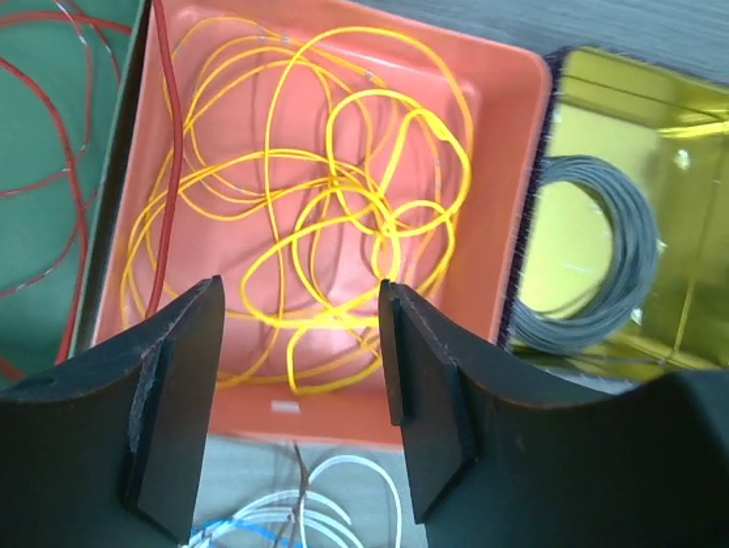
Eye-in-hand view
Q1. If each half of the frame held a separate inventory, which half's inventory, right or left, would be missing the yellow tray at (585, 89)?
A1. Left.

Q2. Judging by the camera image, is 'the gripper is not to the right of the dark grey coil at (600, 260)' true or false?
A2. True.

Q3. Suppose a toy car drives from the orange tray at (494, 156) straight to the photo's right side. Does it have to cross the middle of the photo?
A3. No.

